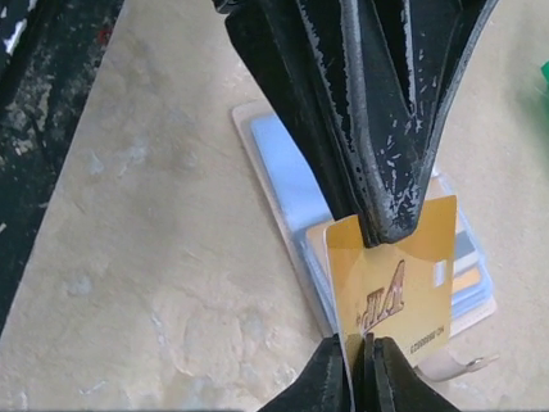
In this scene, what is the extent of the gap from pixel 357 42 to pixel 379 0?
0.81 inches

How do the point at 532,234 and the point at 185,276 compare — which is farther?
the point at 532,234

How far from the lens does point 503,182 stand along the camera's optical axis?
33.5 cm

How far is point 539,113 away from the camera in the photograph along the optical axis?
35.5cm

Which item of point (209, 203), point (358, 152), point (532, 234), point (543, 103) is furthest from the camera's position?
point (543, 103)

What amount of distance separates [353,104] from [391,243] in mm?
38

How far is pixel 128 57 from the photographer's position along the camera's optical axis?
0.979 feet

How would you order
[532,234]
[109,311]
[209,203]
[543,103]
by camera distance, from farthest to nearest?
1. [543,103]
2. [532,234]
3. [209,203]
4. [109,311]

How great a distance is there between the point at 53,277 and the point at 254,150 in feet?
0.36

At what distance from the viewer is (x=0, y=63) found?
11.02 inches

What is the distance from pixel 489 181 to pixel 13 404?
0.28m

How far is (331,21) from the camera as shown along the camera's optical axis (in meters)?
0.14

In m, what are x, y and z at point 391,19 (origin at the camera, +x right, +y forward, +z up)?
(0.031, 0.146, 0.050)

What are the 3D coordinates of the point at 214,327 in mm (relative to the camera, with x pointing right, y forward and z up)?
(-28, 276, -59)

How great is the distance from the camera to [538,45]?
1.210 feet

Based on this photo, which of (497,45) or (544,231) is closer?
(544,231)

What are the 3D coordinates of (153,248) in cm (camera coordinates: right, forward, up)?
(-5.6, 27.9, -2.0)

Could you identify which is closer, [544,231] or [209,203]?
[209,203]

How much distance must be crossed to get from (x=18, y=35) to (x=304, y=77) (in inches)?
7.40

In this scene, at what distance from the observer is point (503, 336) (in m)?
0.31

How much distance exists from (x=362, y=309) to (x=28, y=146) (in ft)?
0.66

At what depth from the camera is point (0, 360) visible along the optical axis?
253mm

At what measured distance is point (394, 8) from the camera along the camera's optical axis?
5.72 inches
